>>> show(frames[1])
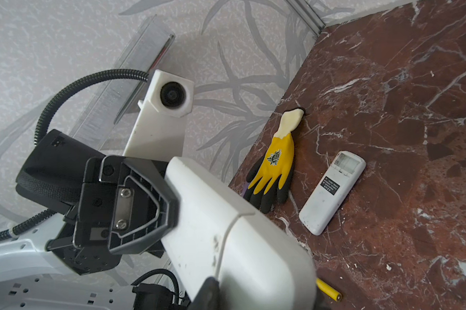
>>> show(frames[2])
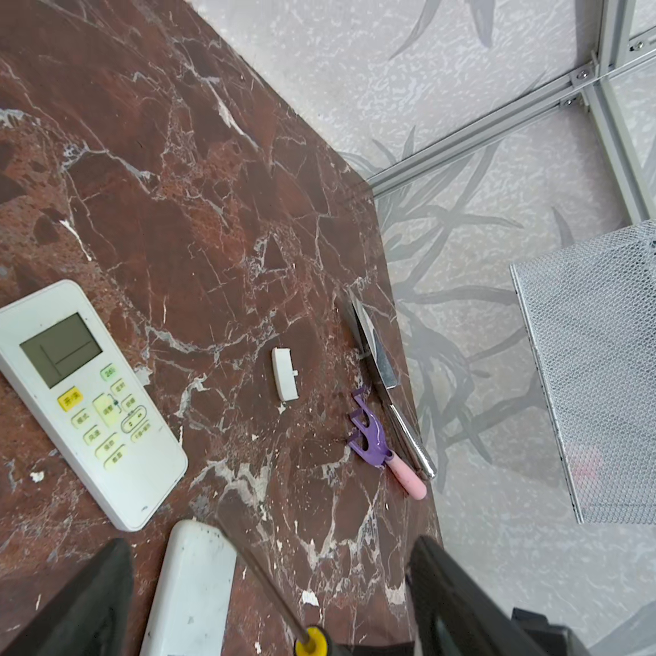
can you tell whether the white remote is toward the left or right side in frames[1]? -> Right.
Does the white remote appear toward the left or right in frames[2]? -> Left.
